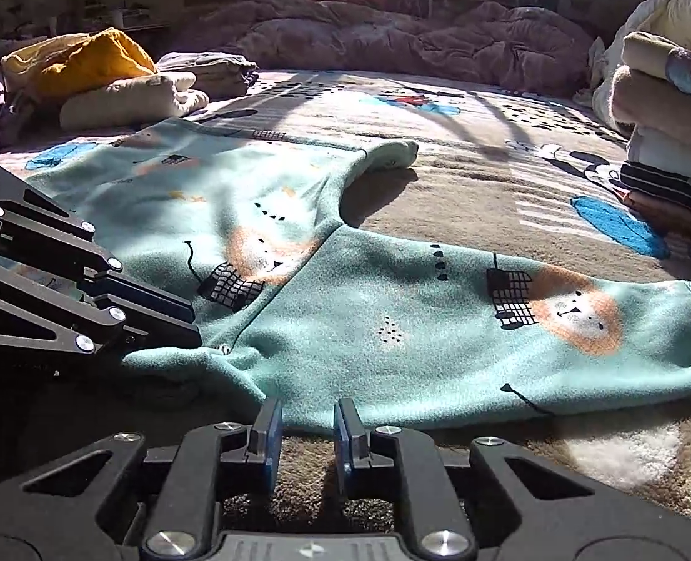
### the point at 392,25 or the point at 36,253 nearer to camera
Should be the point at 36,253.

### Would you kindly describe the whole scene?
A mint-green garment printed with lions lies spread out on a patterned blanket in bright sunlight. Piles of folded fabric sit on both sides, and a rumpled quilt lies at the back. Black gripper jaws reach in from the bottom and the left.

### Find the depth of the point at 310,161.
Somewhere near 415 mm.

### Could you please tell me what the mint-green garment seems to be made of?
Soft, fleecy fabric

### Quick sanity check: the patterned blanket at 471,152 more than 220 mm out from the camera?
Yes

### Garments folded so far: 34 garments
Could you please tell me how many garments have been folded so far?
So far, 34 garments have been folded.

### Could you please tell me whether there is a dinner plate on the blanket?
No, there is no dinner plate on the blanket.

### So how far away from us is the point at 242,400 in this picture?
I'd estimate 176 mm.

